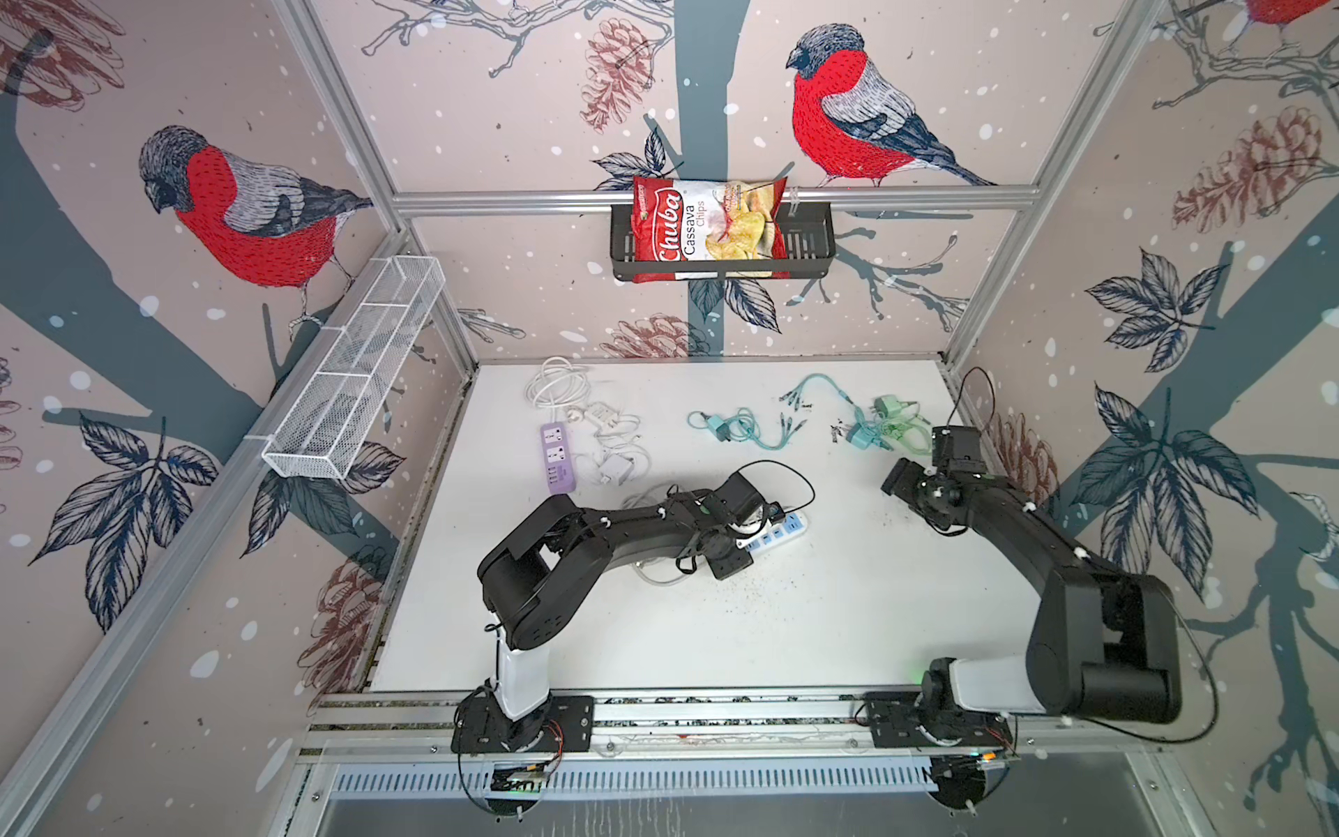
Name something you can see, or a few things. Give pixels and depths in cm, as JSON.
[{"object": "white coiled charger cable", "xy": [565, 385], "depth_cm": 118.7}, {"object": "white charger adapter with cable", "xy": [622, 458], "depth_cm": 103.4}, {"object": "teal multi-head charging cable", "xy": [793, 397], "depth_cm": 116.3}, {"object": "red cassava chips bag", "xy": [673, 219], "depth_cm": 90.7}]
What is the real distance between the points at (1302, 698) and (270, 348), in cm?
134.2
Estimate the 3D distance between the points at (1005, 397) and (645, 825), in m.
1.061
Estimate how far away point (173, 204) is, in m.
0.578
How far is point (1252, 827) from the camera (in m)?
0.618
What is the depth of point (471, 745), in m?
0.720
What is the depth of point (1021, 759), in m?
0.698
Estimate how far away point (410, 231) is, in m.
0.998
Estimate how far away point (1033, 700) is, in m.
0.469
